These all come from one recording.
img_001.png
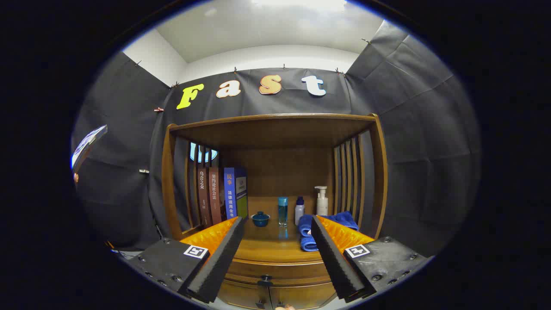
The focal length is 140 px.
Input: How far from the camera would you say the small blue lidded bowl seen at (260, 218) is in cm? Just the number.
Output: 47.8
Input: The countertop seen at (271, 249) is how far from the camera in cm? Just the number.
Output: 31.3
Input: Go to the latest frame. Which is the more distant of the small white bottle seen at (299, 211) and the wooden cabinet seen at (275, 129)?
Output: small white bottle
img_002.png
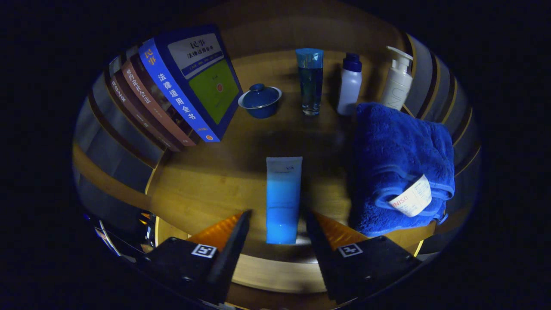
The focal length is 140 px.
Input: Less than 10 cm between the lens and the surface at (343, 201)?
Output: No.
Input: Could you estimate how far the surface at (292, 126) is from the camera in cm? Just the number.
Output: 22.7
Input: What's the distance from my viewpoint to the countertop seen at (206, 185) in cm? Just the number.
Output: 18.9
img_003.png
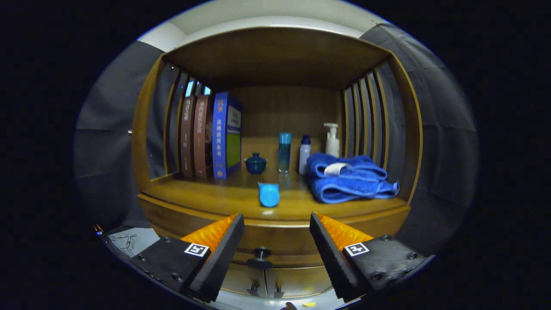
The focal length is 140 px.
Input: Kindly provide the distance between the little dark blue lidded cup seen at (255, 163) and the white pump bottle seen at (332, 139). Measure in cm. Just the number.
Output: 24.7
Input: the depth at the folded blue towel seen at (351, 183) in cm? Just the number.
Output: 21.4
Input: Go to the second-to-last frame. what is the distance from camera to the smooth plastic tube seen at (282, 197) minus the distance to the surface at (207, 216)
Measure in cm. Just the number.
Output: -2.5
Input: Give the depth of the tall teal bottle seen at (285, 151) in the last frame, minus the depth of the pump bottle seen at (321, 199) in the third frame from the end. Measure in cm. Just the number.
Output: -8.1
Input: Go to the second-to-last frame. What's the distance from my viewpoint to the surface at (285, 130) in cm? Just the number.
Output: 22.4
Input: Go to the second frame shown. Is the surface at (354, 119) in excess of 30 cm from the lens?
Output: No.
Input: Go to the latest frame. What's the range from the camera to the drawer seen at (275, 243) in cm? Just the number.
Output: 15.6
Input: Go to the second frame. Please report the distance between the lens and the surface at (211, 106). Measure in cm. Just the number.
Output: 19.6
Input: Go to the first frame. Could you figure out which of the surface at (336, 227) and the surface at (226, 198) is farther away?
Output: surface at (226, 198)
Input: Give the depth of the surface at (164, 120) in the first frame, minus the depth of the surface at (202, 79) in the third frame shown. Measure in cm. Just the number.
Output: 57.4
